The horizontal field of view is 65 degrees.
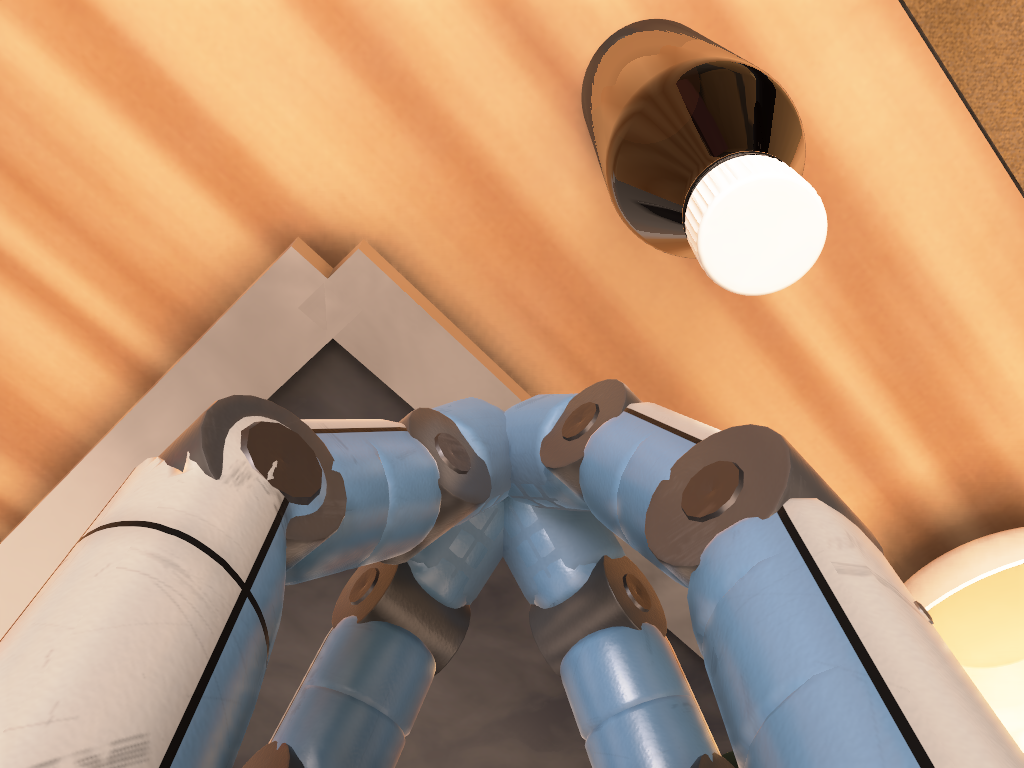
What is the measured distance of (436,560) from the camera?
0.415ft

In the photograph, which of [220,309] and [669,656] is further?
[220,309]

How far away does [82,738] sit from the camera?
4.9 cm

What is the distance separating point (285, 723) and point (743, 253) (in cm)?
12.7

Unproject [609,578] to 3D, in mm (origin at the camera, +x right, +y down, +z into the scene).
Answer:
(15, 30, 124)

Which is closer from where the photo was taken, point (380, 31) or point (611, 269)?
point (380, 31)

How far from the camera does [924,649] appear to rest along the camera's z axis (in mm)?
57

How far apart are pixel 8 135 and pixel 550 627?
0.340m

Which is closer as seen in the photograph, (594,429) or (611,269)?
(594,429)

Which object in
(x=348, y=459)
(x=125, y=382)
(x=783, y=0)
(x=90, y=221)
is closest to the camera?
(x=348, y=459)

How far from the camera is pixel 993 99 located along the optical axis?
1174 mm

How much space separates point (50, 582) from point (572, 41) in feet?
1.000

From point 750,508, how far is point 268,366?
12.57 inches

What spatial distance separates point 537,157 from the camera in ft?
1.121

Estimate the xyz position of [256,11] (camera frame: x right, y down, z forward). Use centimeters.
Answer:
(-10.1, -14.7, 31.5)

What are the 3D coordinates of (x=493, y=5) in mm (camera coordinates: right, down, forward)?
(-7, -148, 313)

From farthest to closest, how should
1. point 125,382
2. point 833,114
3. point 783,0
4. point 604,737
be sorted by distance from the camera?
point 125,382
point 833,114
point 783,0
point 604,737

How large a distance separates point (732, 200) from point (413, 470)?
0.103 meters

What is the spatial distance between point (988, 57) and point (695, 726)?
1330mm

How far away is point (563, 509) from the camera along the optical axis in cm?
12.3

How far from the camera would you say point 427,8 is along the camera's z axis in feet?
1.029

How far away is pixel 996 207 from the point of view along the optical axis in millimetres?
350

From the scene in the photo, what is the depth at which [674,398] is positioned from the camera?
0.399 meters
